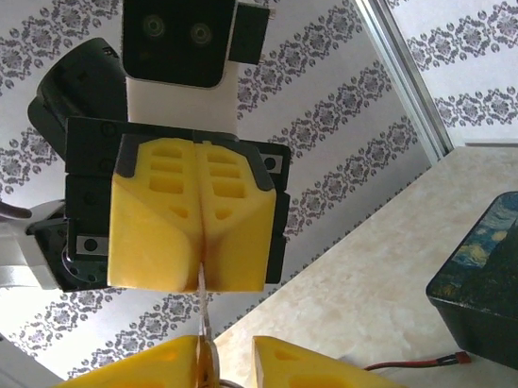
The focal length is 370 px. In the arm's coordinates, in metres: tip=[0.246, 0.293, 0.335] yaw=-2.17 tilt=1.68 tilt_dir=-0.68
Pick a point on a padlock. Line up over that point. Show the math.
Padlock: pixel (207, 362)
Spot straight below the gripper: below the picture
Error right in the picture: about 0.000 m
Error up in the picture: about -0.011 m, after correcting for the viewing angle (in raw pixels, the point is above the landing spot)
Picture right, in the arm's axes = (cos(yaw), sin(yaw)) = (cos(-2.17), sin(-2.17)) = (-0.564, -0.826)
Picture up, in the arm's axes = (-sin(yaw), cos(yaw)) = (0.826, -0.564)
Move = error right * picture right + error up * picture up = 0.000 * (-0.564, -0.826) + (-0.011) * (0.826, -0.564) = (-0.009, 0.006) m
New position = tip + move = (0.246, 0.293) + (-0.009, 0.006) = (0.237, 0.299) m
Distance to move = sqrt((-0.009)^2 + 0.006^2) = 0.011 m
Already lined up (within 0.02 m)? 0.011 < 0.02, so yes
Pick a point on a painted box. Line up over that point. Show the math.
Painted box: pixel (489, 258)
Spot straight below the gripper: below the picture
Error right in the picture: about 0.172 m
Error up in the picture: about 0.264 m
Picture right, in the arm's axes = (cos(yaw), sin(yaw)) = (cos(-2.17), sin(-2.17)) = (-0.564, -0.826)
Picture up, in the arm's axes = (-sin(yaw), cos(yaw)) = (0.826, -0.564)
Move = error right * picture right + error up * picture up = 0.172 * (-0.564, -0.826) + 0.264 * (0.826, -0.564) = (0.121, -0.291) m
New position = tip + move = (0.246, 0.293) + (0.121, -0.291) = (0.367, 0.002) m
Distance to move = sqrt(0.121^2 + (-0.291)^2) = 0.315 m
Already lined up (within 0.02 m)? 0.315 >= 0.02, so no
